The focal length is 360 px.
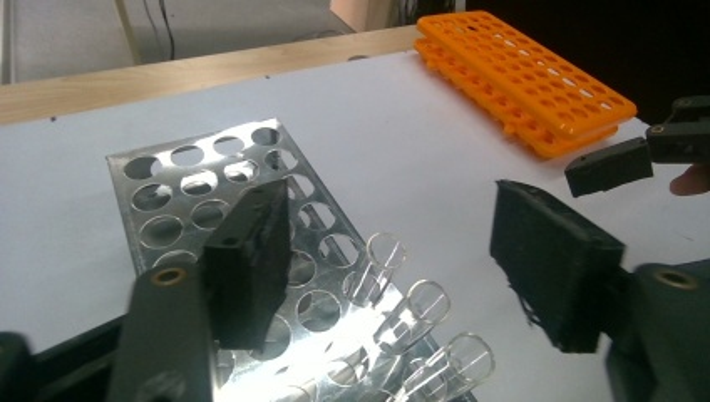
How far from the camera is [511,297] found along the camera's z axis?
0.261m

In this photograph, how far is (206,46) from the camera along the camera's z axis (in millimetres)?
1751

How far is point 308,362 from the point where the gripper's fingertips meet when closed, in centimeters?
7.4

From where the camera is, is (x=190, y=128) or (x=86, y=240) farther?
(x=190, y=128)

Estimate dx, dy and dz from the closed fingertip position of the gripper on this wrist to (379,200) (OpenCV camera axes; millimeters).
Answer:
(10, -3, 193)

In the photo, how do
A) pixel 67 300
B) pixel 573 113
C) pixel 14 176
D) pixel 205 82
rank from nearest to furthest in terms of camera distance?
pixel 67 300 → pixel 14 176 → pixel 573 113 → pixel 205 82

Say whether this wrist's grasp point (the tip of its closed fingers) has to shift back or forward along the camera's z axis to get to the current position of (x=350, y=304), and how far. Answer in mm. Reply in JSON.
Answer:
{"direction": "forward", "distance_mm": 49}

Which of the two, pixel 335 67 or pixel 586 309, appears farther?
pixel 335 67

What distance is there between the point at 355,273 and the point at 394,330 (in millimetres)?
31

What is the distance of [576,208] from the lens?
0.332 metres

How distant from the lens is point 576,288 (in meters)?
0.073

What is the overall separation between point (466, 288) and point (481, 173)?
0.429 ft

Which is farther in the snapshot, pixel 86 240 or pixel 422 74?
pixel 422 74

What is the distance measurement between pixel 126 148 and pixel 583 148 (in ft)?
1.493

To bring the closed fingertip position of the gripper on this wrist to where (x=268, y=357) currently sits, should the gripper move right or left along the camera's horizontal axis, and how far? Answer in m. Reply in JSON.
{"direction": "left", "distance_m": 0.043}

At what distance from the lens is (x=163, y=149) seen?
0.678 ft

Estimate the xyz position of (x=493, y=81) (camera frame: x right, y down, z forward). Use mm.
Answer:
(146, -127, 382)

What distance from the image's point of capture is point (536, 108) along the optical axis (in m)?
0.350

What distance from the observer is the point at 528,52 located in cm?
43.3

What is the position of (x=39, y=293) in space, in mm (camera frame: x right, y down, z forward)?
(-189, 55, 216)

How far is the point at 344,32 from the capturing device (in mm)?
2057

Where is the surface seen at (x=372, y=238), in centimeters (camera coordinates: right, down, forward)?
(1.3, 2.8, 27.4)

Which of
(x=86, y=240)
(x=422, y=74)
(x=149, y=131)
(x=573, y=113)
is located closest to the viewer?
(x=86, y=240)

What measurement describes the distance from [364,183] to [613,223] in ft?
0.749

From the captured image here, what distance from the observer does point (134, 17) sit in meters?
1.342

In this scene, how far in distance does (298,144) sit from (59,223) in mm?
188

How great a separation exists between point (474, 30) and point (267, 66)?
26.4 centimetres
